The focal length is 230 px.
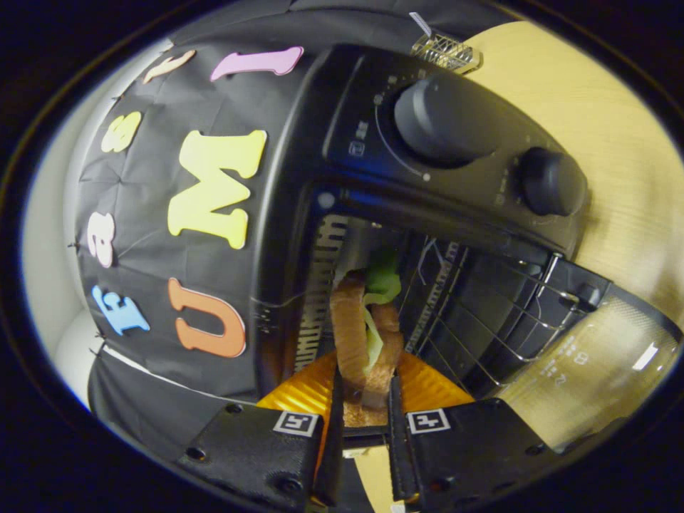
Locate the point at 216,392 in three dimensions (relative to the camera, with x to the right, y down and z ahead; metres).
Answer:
(-0.565, 0.659, 0.733)

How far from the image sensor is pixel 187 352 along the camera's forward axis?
0.699 m

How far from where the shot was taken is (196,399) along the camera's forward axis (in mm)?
704

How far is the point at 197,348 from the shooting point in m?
0.690

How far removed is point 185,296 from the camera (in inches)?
25.43

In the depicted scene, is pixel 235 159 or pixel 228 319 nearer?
pixel 235 159

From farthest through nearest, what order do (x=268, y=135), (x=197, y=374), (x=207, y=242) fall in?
(x=197, y=374), (x=207, y=242), (x=268, y=135)

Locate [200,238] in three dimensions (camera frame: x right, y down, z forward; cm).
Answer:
(-42.3, -6.6, 60.4)

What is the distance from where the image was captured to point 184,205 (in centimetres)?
58.5

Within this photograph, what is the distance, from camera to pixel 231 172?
55.3cm

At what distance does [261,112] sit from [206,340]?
0.840 meters

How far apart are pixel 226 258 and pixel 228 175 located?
0.267m

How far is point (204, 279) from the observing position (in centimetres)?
63.0

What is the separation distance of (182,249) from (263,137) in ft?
1.483

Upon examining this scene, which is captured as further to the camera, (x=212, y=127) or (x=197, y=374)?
(x=197, y=374)

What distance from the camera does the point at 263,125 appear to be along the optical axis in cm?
51.0

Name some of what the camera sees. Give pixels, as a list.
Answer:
- wire rack [473,313]
- light wooden table [623,157]
- black toaster oven [302,178]
- sandwich [359,335]
